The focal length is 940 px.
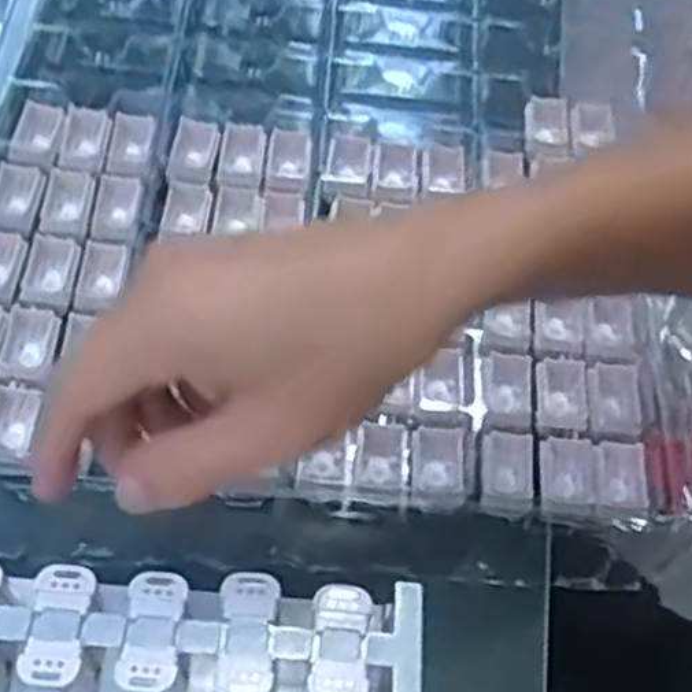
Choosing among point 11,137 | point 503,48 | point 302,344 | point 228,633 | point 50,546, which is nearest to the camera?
point 302,344

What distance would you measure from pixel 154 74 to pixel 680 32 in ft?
1.891

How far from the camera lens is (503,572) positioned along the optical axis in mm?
385

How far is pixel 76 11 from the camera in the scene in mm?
572

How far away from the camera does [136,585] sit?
1.068ft

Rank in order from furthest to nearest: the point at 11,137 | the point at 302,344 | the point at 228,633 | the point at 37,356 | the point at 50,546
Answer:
the point at 11,137 → the point at 37,356 → the point at 50,546 → the point at 228,633 → the point at 302,344

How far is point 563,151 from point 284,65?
15.9 centimetres

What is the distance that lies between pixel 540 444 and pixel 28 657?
228 millimetres

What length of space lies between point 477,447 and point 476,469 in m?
0.011

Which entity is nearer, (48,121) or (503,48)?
(48,121)

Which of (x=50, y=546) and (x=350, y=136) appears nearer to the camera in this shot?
(x=50, y=546)

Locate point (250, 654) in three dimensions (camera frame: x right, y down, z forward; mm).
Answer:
(-34, 107, 315)

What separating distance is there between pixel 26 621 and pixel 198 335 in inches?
4.92

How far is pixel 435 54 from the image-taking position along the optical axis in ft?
1.887

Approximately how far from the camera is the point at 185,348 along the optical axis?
28.1 cm

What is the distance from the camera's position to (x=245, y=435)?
0.288 meters

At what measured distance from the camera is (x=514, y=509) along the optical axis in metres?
0.394

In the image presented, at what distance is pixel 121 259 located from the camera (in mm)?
459

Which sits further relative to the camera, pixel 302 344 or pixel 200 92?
pixel 200 92

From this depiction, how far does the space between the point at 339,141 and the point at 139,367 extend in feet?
0.854

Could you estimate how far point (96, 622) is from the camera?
31.8cm

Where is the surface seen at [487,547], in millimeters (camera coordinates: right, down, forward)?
(59, 85, 387)

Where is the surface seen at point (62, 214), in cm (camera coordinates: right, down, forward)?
(-13.8, -6.1, 47.2)
